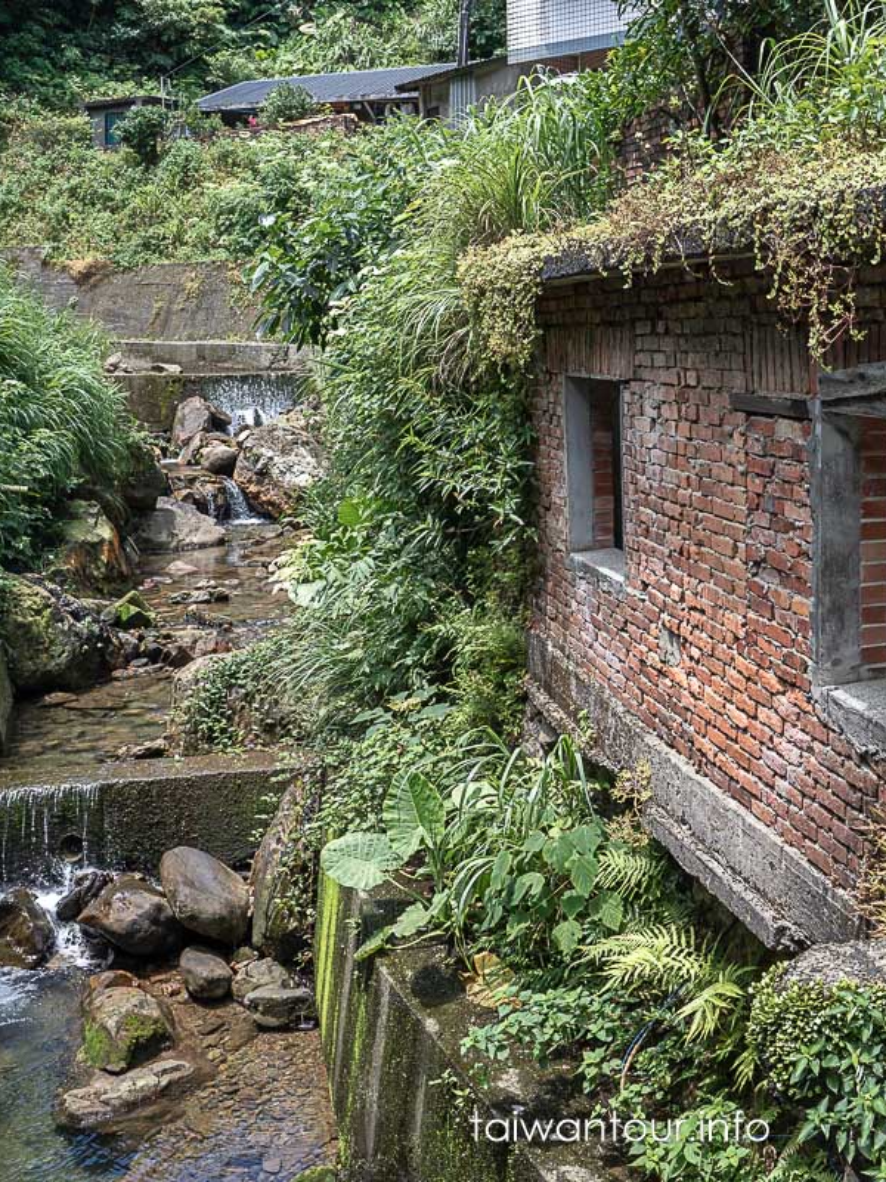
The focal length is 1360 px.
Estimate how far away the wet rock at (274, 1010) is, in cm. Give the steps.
Endpoints: (242, 1004), (314, 1004)
Real size ≈ 40.2 cm
Size in the image = 314 - 242 = 72 px
Distance = focal length · real size / size in the image = 1360 · 40.2 / 72 = 759.3 cm
